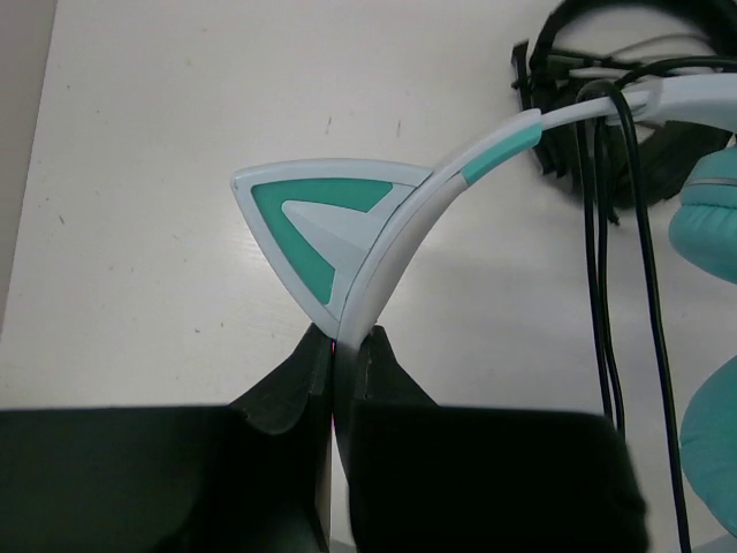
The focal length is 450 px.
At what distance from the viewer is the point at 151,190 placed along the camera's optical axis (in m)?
0.434

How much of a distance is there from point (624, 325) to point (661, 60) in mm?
206

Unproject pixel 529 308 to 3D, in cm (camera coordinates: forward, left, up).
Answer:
(38.5, -13.7, -2.3)

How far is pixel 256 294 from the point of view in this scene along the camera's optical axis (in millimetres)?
420

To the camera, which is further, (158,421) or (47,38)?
(47,38)

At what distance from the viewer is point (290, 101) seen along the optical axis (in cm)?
41.3

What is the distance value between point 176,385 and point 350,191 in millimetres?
382

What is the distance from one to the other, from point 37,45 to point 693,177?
562 millimetres

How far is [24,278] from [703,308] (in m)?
0.629

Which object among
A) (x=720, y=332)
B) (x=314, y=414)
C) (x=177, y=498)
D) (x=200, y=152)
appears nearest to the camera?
(x=177, y=498)

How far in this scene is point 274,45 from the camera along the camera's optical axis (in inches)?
16.35

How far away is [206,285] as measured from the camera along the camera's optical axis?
42.6 cm

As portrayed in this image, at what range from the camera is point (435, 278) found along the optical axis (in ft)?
1.299

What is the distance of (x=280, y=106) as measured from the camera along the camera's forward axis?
415mm

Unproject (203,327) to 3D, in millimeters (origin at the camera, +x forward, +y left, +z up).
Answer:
(427, 156, -44)

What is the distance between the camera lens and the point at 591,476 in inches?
1.29

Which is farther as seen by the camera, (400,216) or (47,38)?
(47,38)
